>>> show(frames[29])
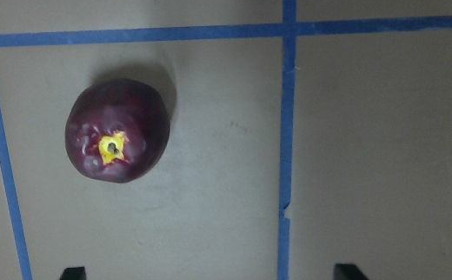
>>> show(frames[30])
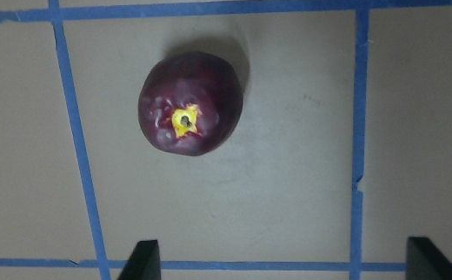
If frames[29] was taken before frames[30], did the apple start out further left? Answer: Yes
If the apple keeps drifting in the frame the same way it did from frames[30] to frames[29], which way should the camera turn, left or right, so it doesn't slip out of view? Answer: Left
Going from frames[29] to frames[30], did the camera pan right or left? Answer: Left
